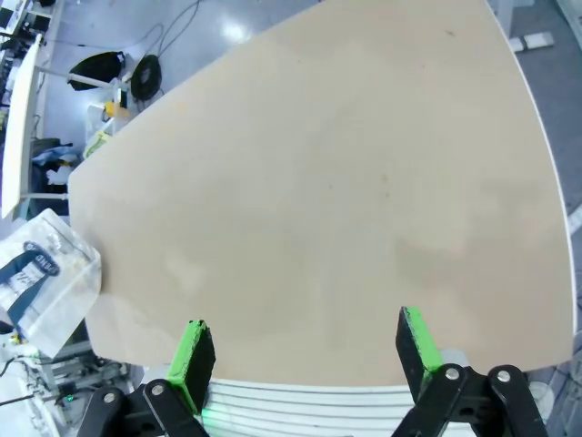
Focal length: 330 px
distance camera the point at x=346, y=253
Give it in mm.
Roughly 408 mm.
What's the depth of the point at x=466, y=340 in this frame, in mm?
Roughly 317 mm.
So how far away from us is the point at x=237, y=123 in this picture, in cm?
Roughly 51 cm.
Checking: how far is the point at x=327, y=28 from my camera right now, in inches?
Roughly 17 in.
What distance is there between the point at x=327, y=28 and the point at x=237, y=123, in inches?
Roughly 8 in.
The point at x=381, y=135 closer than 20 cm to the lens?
No.
